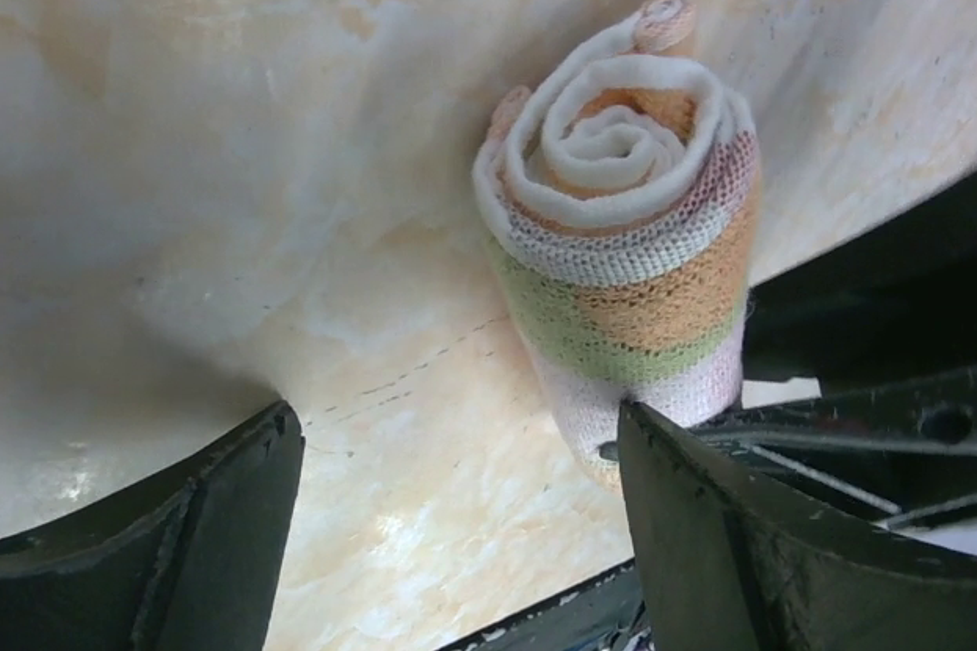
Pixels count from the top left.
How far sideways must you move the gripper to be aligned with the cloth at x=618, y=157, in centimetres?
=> Something like 3 cm to the right.
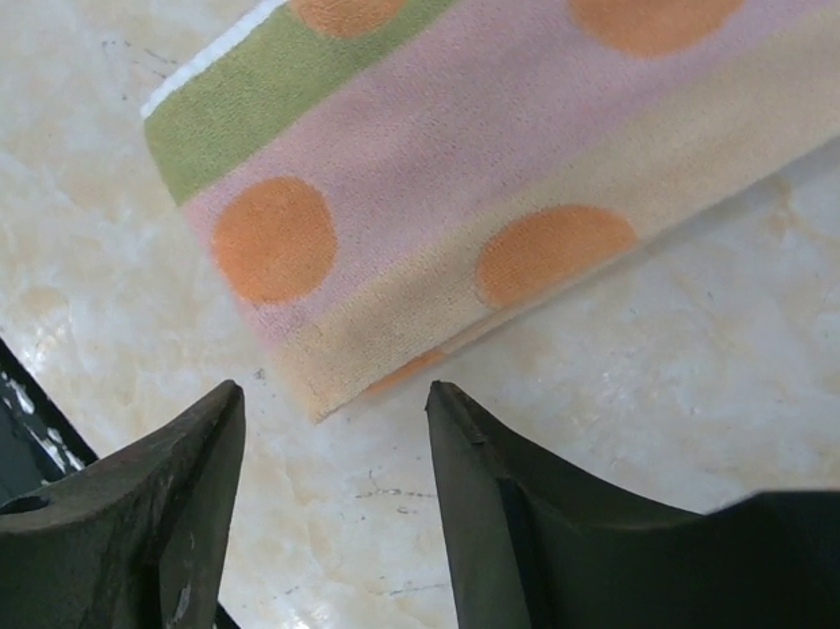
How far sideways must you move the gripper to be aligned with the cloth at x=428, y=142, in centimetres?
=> Something like 3 cm to the right.
